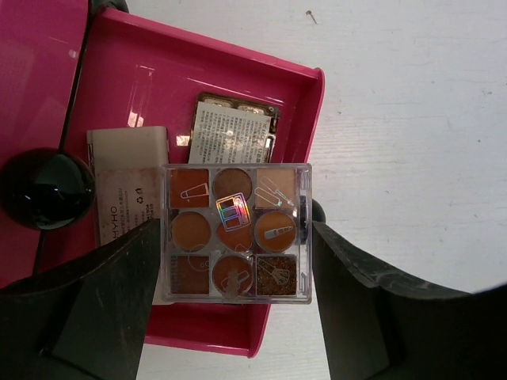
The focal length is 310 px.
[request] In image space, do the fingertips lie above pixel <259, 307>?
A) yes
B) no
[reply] A
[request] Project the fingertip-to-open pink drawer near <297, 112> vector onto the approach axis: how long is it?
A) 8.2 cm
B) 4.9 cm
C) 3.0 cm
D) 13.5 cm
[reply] A
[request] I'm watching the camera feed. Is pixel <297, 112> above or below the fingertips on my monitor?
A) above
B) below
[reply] A
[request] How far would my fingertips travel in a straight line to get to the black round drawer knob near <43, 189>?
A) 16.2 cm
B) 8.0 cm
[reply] B
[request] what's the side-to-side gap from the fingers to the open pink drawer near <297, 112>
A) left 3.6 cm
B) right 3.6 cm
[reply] B
